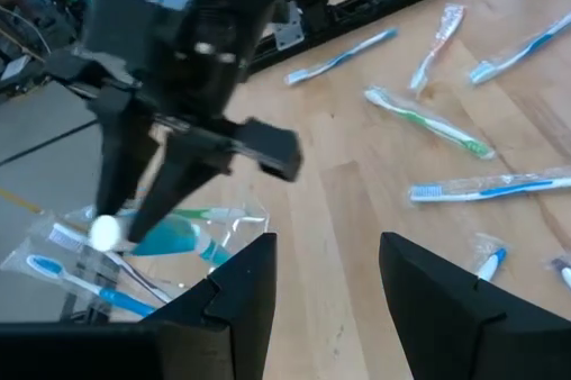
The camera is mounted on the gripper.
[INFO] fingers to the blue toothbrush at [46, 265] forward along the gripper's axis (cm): 14.2
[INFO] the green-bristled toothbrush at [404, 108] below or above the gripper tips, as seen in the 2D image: above
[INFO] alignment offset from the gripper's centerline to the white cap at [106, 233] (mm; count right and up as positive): [-124, -49]
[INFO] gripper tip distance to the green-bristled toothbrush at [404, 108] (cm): 38.9
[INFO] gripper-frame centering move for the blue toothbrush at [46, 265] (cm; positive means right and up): [-20.0, -10.1]
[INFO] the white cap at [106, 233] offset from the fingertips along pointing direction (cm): 9.9
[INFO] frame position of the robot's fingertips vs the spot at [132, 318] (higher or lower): higher
